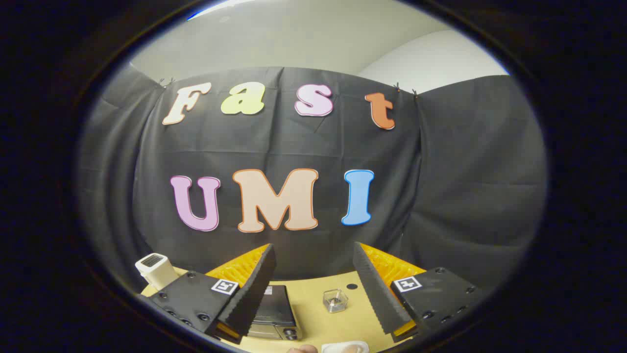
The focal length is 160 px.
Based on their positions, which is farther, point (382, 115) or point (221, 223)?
point (382, 115)

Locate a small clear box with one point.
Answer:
(335, 300)

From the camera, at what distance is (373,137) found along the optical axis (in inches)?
30.05

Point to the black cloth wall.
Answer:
(466, 186)

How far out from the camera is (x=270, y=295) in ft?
1.21

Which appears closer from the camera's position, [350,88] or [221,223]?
[221,223]

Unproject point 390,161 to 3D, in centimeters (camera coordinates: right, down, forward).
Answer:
(38.7, -13.4, 78.5)

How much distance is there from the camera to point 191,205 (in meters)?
0.59

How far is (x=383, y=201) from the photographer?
2.540ft

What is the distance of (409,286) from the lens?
0.186 feet

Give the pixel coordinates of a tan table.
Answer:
(318, 313)

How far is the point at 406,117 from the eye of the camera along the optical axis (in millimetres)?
816

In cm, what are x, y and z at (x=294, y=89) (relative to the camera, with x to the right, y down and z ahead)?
(-11.5, -54.7, 68.4)

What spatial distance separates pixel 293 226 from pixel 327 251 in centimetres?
23.1

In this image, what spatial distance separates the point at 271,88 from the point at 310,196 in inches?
25.47

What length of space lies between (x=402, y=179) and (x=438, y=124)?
44.9cm

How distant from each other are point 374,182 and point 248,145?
2.047 ft

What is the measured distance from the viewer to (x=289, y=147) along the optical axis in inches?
26.56

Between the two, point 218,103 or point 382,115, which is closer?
point 218,103

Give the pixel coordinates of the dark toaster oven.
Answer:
(274, 311)

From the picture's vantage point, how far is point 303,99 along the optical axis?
27.35 inches
